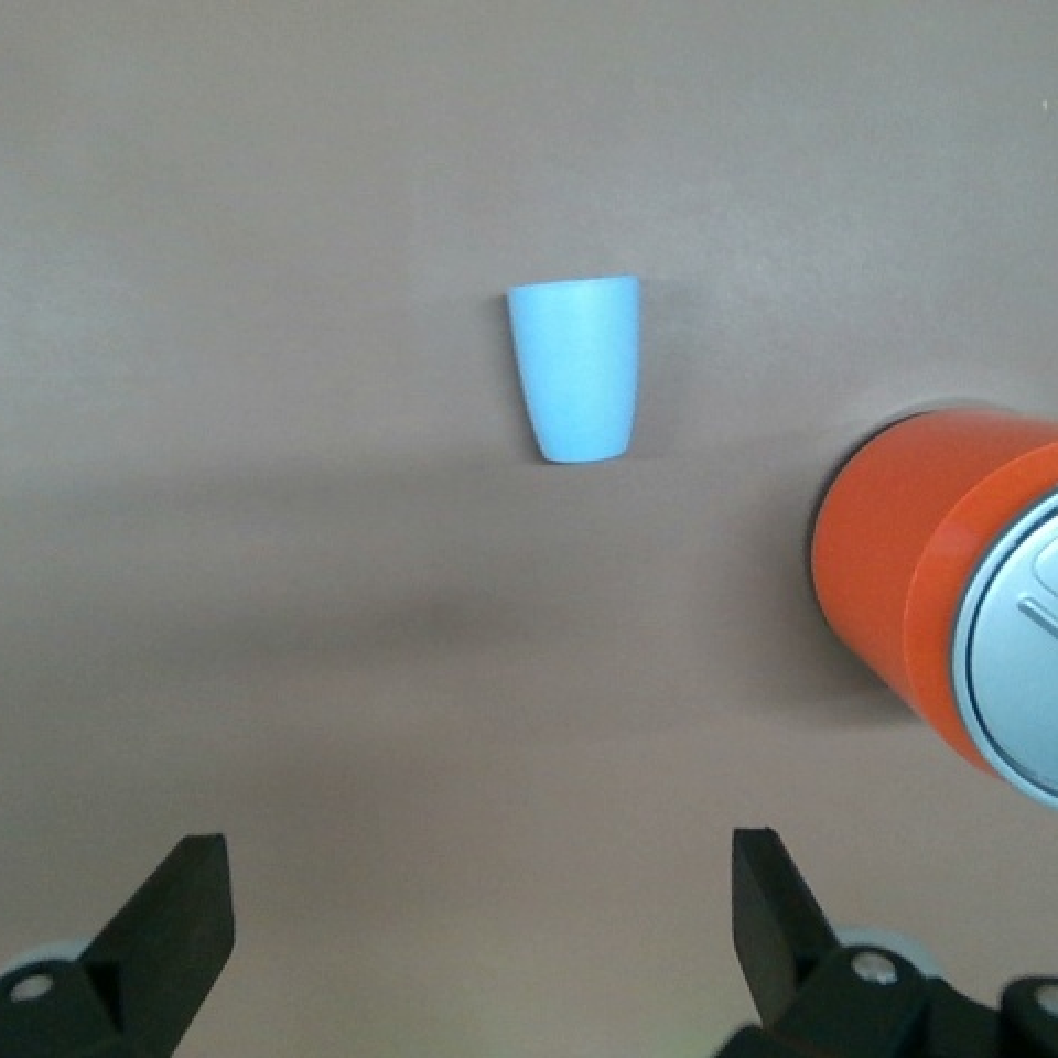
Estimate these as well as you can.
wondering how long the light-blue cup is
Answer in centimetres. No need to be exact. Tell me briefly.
From one end to the other, the light-blue cup is roughly 11 cm.
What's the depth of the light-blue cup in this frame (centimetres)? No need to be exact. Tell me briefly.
The range from the camera to the light-blue cup is 48 cm.
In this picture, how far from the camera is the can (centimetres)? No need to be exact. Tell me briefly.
From where the picture was taken, the can is about 37 cm away.
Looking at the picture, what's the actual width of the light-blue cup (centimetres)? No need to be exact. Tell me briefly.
The real-world width of the light-blue cup is close to 7 cm.
